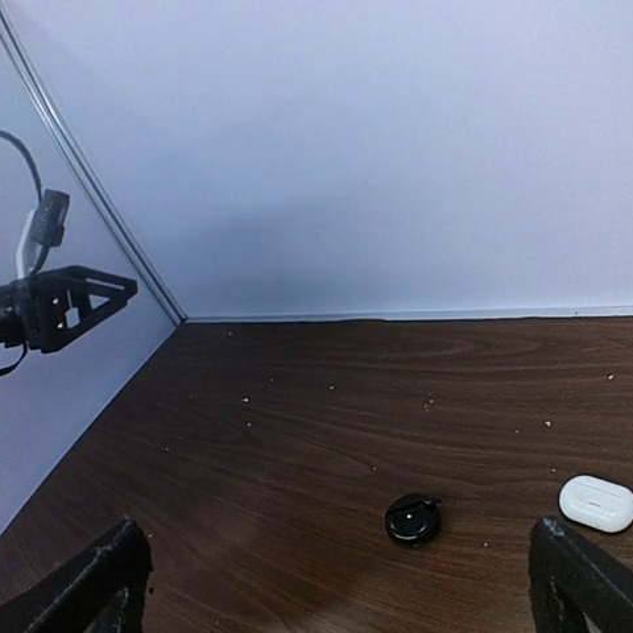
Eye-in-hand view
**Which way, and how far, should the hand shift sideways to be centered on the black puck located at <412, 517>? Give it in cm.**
Right 6.7cm.

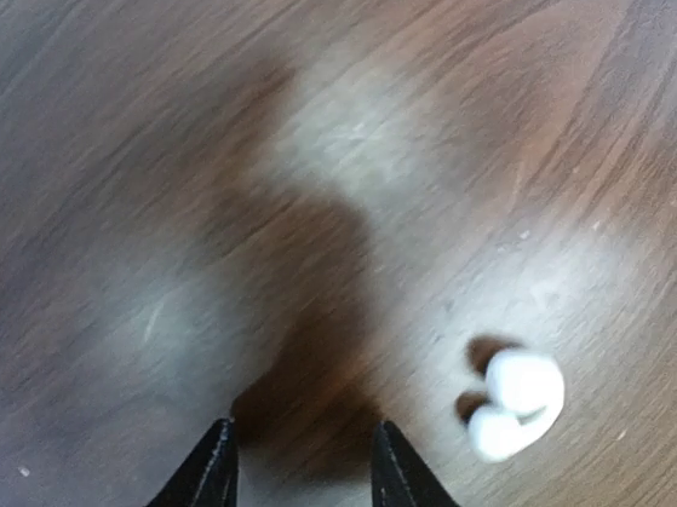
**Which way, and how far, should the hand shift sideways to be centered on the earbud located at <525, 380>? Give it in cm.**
Right 5.3cm.

